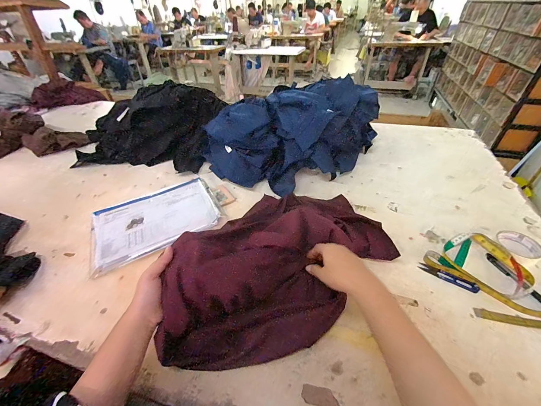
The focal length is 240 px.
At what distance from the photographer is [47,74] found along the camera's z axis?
5.265 ft

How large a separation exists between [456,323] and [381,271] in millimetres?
146

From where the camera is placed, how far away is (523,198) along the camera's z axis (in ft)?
2.248

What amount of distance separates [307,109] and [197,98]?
0.500m

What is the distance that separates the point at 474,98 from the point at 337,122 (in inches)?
86.53

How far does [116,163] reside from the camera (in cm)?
93.1

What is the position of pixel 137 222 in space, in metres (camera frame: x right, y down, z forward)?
(-0.360, 0.052, 0.655)

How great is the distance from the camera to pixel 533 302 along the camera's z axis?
0.447 m

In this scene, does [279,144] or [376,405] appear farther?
[279,144]

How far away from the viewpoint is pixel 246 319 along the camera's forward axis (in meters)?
0.401

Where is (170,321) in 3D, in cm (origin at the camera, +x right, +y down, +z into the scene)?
(-15.4, 18.1, 37.0)

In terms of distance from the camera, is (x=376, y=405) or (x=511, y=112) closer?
(x=376, y=405)

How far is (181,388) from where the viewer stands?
1.221 feet

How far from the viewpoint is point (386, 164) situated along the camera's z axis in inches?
33.73

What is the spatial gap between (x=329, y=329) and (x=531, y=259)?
479 mm

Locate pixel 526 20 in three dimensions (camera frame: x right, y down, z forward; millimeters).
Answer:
(1751, -1252, 1656)

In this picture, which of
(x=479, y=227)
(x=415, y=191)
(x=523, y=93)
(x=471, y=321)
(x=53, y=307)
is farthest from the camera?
(x=523, y=93)

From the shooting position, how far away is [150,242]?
593 mm

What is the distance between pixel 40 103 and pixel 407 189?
7.098 feet

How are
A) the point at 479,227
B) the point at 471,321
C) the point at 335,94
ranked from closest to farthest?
1. the point at 471,321
2. the point at 479,227
3. the point at 335,94

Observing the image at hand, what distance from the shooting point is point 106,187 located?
2.688ft

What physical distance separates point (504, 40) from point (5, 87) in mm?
3409

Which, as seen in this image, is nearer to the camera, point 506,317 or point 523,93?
point 506,317
